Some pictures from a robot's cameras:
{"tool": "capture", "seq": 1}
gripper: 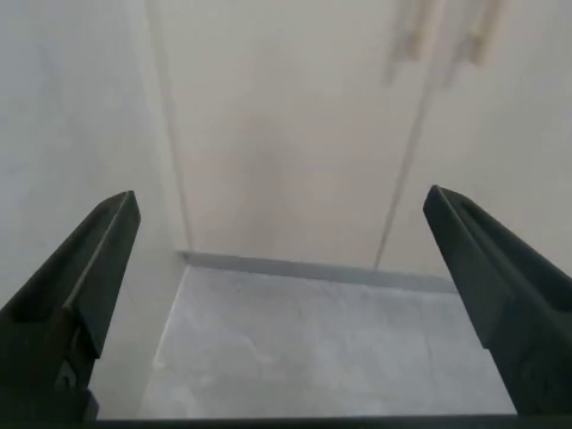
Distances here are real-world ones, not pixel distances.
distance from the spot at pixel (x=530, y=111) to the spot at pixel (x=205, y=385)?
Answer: 27.5 inches
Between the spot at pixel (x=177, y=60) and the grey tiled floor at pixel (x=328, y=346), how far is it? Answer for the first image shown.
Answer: 23.5 inches
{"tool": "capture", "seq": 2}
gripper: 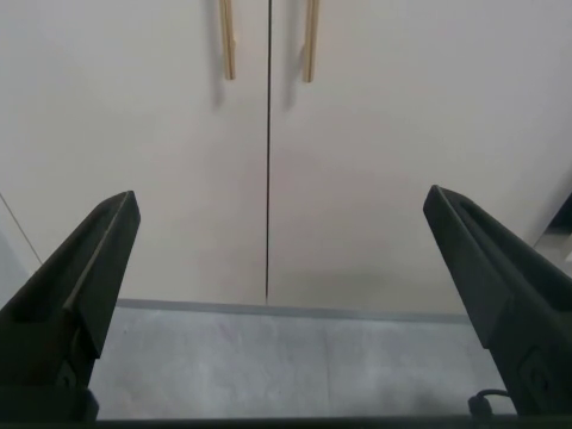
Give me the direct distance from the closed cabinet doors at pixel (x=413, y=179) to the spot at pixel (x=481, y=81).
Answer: 5.3 inches
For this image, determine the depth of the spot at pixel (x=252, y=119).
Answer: 17.1 inches
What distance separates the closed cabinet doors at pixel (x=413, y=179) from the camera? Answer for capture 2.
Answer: 19.7 inches
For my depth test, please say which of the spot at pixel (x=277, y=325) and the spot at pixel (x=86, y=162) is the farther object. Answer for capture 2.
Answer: the spot at pixel (x=277, y=325)
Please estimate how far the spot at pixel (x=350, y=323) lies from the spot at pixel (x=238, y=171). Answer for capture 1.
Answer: 16.2 inches
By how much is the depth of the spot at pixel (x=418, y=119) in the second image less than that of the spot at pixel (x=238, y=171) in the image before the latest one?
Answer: 8.6 inches
